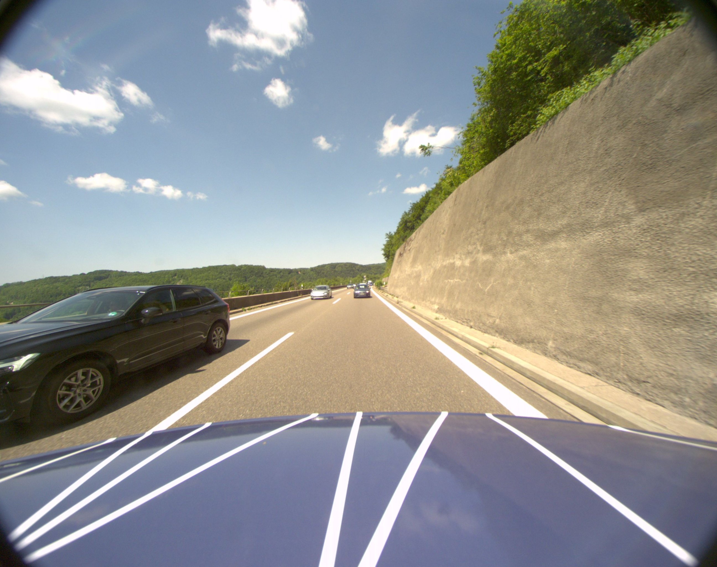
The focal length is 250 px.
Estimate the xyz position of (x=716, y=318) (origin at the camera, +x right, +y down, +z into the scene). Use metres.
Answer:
(3.37, 0.31, 2.39)

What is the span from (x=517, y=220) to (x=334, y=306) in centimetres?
1329

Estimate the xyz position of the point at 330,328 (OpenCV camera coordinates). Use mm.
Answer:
(-1080, 1546, 9173)

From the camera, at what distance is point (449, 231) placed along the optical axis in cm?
1157

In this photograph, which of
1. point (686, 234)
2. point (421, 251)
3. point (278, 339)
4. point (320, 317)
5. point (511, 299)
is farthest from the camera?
point (421, 251)

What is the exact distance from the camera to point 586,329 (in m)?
3.68

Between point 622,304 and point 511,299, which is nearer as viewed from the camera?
point 622,304

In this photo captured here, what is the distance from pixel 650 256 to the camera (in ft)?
10.1

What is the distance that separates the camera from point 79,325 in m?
4.44

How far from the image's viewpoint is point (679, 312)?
266 cm

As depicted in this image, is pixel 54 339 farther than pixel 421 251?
No

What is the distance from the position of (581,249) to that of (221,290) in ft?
148

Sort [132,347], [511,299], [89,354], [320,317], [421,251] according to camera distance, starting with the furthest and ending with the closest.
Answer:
[421,251]
[320,317]
[511,299]
[132,347]
[89,354]

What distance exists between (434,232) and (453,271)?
560 cm

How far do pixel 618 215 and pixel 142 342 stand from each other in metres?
7.35

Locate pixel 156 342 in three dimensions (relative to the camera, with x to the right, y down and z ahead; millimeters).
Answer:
(-3408, 937, 4212)

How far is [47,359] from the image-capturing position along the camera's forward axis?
2.80m

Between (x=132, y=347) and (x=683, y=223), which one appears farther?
(x=132, y=347)

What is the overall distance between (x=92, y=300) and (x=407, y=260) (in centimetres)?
1974

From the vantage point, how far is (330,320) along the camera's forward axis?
37.4 feet

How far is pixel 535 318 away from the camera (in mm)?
4750

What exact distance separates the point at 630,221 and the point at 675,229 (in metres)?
0.55

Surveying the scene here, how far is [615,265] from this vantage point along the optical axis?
3495 millimetres
